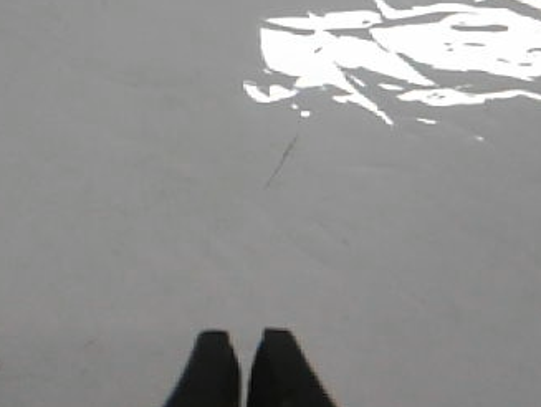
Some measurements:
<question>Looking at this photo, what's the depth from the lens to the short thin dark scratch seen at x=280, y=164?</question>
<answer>Approximately 21.2 cm</answer>
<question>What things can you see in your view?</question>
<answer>Grey surface, bright reflections, thin dark mark, two dark gripper tips</answer>
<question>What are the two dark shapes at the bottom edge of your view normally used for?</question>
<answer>They look like gripper fingers, which are used for grasping and holding objects.</answer>
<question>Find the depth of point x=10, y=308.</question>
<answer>Approximately 19.9 cm</answer>
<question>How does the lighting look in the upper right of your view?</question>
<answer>Bright, overexposed white glare</answer>
